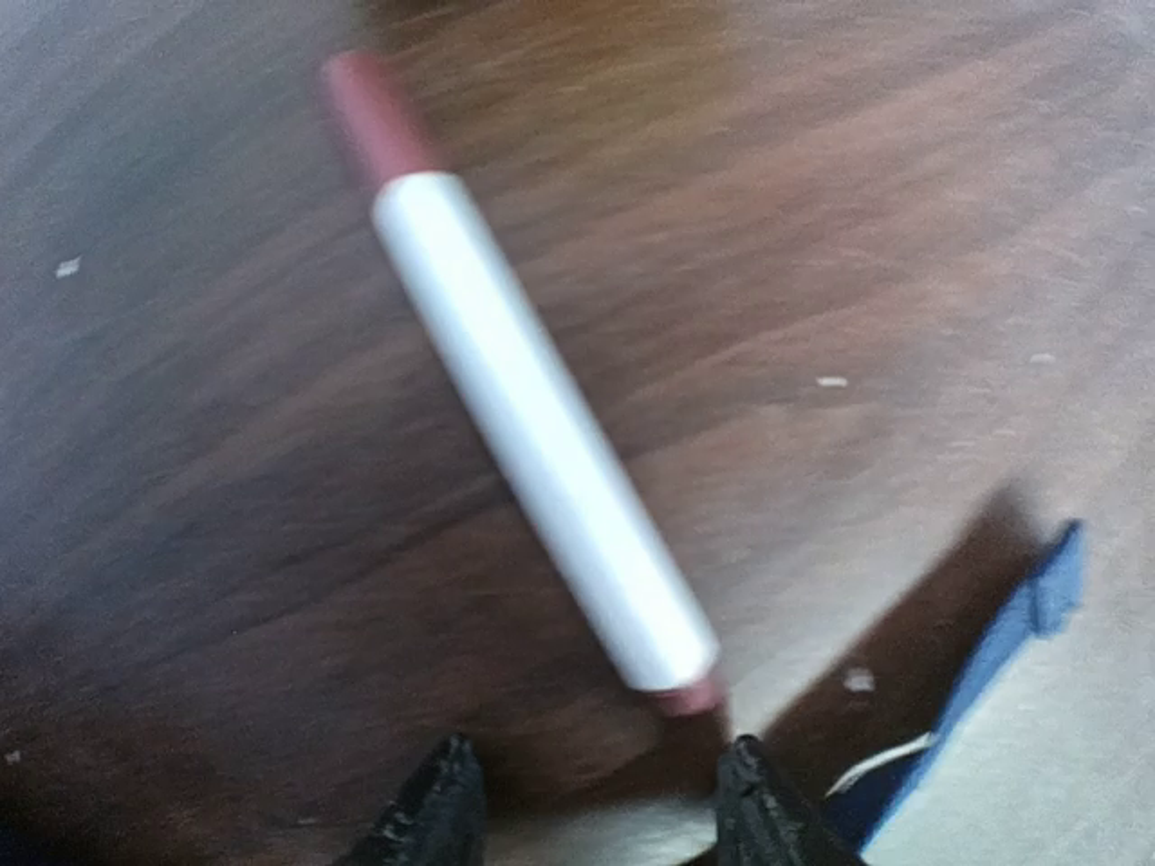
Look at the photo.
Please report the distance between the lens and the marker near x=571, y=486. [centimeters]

approx. 9.3 centimeters

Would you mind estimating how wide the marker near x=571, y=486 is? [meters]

approx. 0.016 meters

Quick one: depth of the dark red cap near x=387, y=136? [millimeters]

approx. 94 millimeters

